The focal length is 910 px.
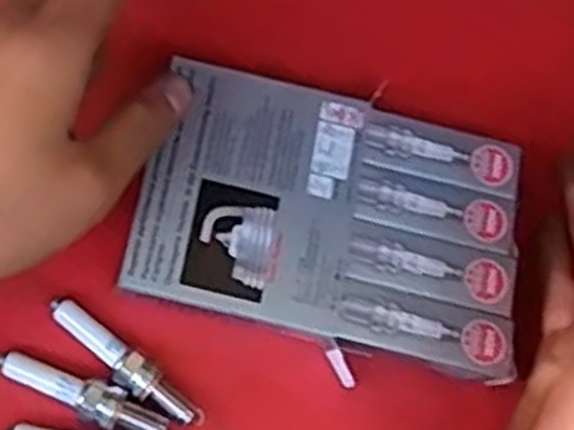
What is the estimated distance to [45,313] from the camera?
0.364 m

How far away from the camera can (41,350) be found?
0.360 metres

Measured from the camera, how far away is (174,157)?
1.225 ft

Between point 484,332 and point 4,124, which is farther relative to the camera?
point 484,332

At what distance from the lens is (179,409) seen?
14.23 inches

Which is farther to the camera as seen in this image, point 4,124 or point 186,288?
point 186,288

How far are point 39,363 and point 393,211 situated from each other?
158 mm

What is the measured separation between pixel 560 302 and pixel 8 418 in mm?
228

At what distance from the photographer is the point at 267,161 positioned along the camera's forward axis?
0.382 m

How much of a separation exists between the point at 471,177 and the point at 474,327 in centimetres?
6.3

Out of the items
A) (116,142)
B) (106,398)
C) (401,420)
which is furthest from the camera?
(401,420)

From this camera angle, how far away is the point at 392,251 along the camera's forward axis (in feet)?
1.264

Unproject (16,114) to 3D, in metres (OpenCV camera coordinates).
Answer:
(-0.088, -0.033, 0.285)

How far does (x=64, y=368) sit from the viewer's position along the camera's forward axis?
0.359 metres

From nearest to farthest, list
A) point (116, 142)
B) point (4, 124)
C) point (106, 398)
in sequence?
1. point (4, 124)
2. point (116, 142)
3. point (106, 398)

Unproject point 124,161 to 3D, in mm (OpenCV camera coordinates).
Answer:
(-57, -19, 314)

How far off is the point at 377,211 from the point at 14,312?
15.5 cm

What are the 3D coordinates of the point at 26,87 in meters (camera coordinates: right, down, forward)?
(-0.085, -0.042, 0.288)

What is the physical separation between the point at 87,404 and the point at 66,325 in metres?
0.032

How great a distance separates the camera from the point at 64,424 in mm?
352

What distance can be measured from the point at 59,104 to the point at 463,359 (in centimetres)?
19.3

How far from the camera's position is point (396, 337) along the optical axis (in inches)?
14.83

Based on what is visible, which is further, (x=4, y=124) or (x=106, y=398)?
(x=106, y=398)
